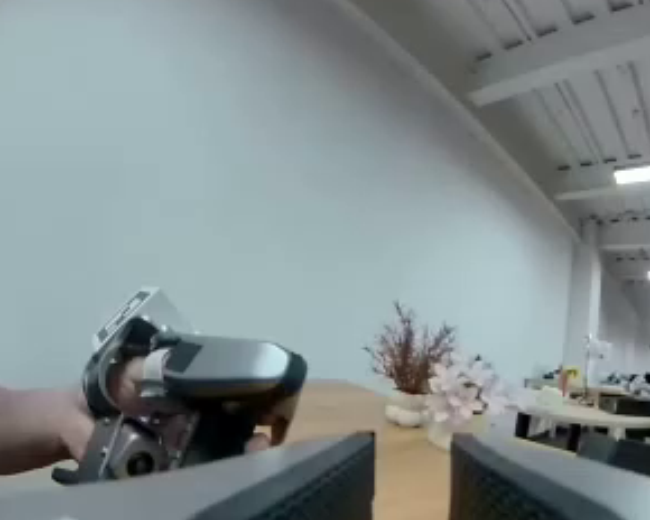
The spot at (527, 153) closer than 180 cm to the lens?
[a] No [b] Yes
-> a
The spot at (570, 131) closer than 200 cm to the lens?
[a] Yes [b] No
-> b
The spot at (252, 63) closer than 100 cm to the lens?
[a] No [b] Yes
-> a
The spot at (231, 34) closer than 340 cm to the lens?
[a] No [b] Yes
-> b
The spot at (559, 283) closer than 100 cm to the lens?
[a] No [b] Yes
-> a
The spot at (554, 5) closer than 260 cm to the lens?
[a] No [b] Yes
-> b
